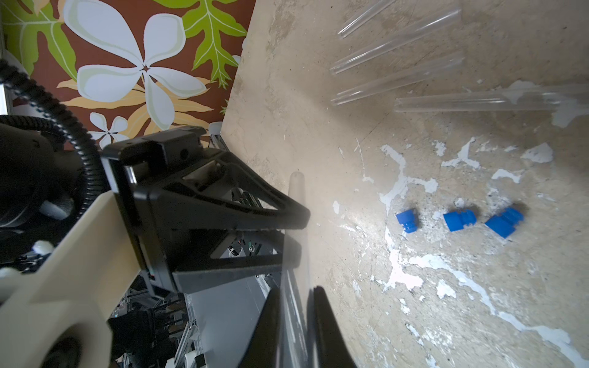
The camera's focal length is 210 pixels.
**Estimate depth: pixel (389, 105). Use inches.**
About 9.5in

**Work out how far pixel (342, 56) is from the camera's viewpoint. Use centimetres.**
About 29.2cm

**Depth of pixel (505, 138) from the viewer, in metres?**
About 0.167m

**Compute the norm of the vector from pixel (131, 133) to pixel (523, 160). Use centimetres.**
About 73.2cm

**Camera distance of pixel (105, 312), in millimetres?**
About 105mm

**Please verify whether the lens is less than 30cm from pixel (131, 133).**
No

